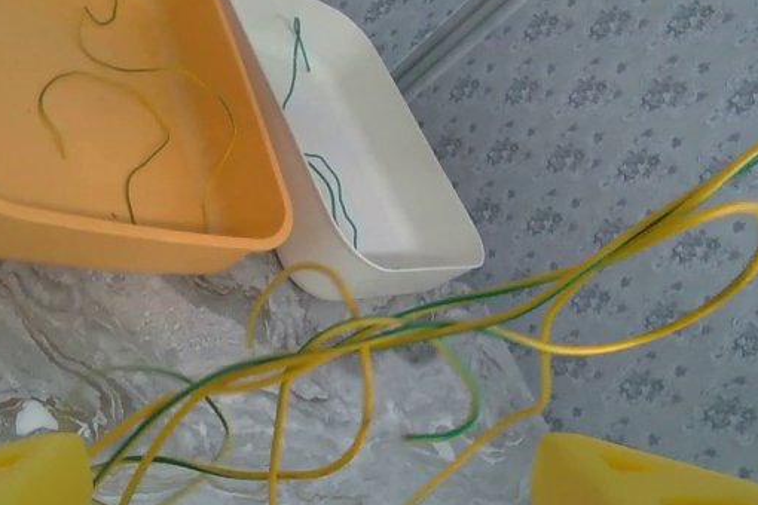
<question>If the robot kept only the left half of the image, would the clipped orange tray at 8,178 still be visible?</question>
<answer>Yes.</answer>
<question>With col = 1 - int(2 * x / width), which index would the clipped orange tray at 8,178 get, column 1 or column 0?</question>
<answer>Column 1.</answer>
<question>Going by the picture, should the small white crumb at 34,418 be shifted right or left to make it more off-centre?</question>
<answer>Left.</answer>
